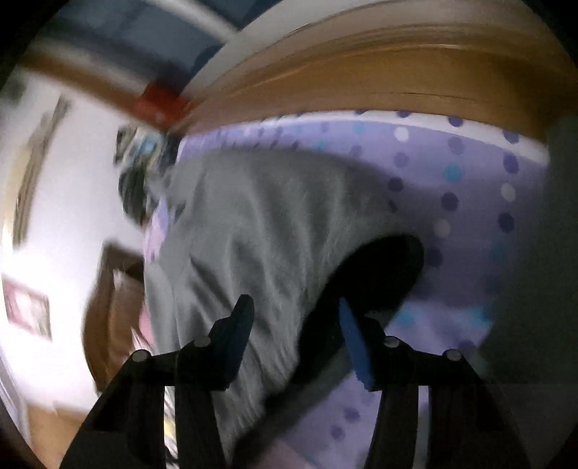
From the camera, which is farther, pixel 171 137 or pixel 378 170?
pixel 171 137

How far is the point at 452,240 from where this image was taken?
0.10 m

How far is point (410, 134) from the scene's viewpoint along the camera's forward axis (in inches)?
4.89

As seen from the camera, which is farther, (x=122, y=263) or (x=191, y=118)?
(x=122, y=263)

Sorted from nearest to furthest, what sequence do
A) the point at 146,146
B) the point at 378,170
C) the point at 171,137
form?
1. the point at 378,170
2. the point at 171,137
3. the point at 146,146

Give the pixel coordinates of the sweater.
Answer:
[260, 231]

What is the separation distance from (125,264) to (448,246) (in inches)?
78.12

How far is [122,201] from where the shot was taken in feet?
2.81

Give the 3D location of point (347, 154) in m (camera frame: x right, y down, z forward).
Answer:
(0.043, -0.069, 0.163)

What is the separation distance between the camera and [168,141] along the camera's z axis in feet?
2.02

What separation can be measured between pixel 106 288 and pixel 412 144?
2060 mm

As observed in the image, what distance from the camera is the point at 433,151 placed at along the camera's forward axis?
0.366ft

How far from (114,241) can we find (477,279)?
1.95 metres

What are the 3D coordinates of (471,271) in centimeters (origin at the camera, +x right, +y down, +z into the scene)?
(9.5, 1.6, 8.9)

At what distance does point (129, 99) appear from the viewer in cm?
55.7

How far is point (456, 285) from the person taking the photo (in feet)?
0.31

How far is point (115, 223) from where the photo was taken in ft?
4.25

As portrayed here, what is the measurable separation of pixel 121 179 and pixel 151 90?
0.54 meters
